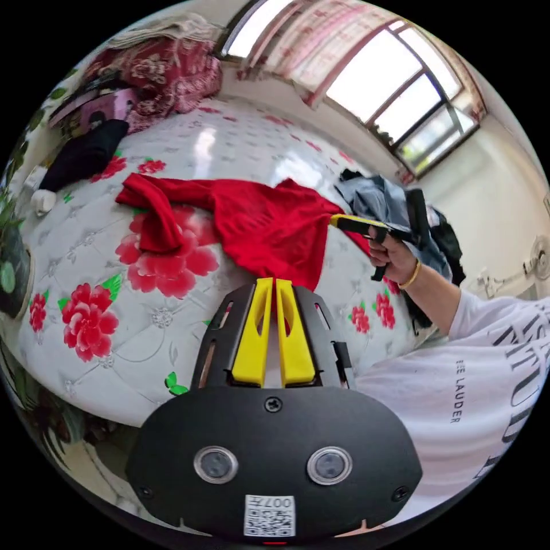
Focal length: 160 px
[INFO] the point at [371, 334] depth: 41 cm
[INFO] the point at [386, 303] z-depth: 52 cm
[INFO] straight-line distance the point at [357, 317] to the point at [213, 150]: 72 cm
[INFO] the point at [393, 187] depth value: 66 cm
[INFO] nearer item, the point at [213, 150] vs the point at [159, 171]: the point at [159, 171]
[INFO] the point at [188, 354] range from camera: 21 cm
